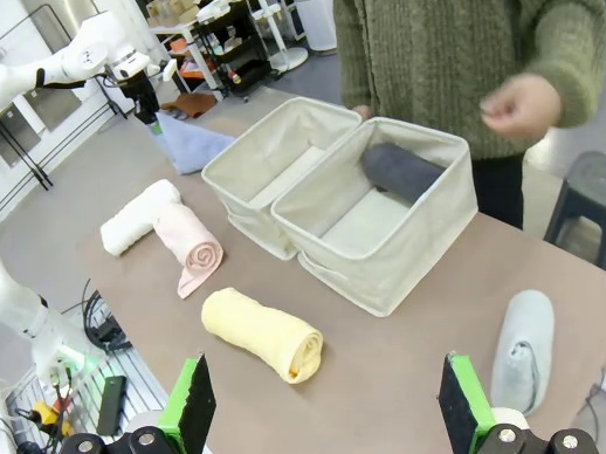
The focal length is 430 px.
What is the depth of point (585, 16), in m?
0.439
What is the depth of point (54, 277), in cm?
254.2
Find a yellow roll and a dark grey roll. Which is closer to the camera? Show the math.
Yellow roll: at (289, 345), depth: about 57.4 cm
Dark grey roll: at (401, 173), depth: about 71.8 cm
Comparison: 57.4 < 71.8
Closer to the camera: yellow roll
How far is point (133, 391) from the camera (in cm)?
89.2
